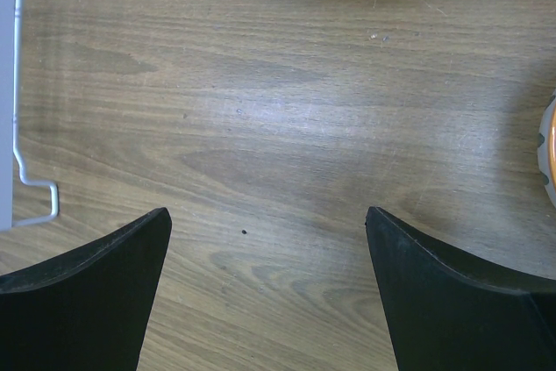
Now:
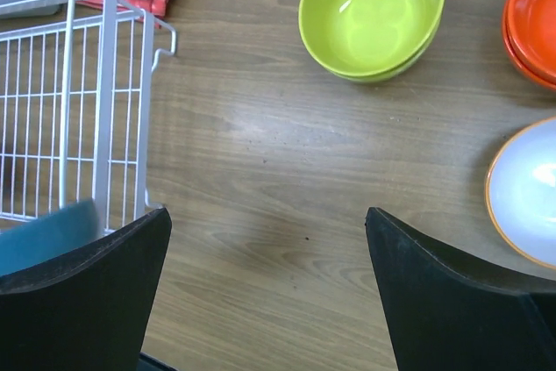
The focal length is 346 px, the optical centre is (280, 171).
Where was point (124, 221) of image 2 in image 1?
[12, 206]
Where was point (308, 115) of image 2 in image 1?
[246, 41]
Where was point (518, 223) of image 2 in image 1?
out of view
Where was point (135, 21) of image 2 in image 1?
out of view
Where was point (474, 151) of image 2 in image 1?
[513, 84]
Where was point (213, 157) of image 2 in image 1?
[118, 113]
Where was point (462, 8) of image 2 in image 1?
out of view
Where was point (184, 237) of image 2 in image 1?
[83, 228]
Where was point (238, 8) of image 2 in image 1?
out of view
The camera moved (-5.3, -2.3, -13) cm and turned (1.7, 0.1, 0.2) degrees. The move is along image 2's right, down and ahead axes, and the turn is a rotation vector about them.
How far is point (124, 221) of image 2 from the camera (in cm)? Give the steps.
In image 1: (12, 206)
Lens distortion: small
With the camera's turn undone = (12, 206) rotated by (-1.7, -0.1, -0.2) degrees = (10, 217)
Disparity in x = 10 - 124 = -114 px
Pixels from centre = 10 - 280 = -270 px
Depth = (focal length × move right - pixels from centre × move ahead) / disparity = (346 × (-5.3) - (-270) × (-13)) / (-114) = (-1833.8 - 3510) / (-114) = -5343.8 / (-114) = 46.9 cm
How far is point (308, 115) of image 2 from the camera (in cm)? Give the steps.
In image 1: (246, 41)
Lens distortion: small
With the camera's turn undone = (246, 41) rotated by (-1.7, -0.1, -0.2) degrees = (245, 53)
Disparity in x = 245 - 308 = -63 px
Pixels from centre = 245 - 280 = -35 px
Depth = (focal length × move right - pixels from centre × move ahead) / disparity = (346 × (-5.3) - (-35) × (-13)) / (-63) = (-1833.8 - 455) / (-63) = -2288.8 / (-63) = 36.3 cm
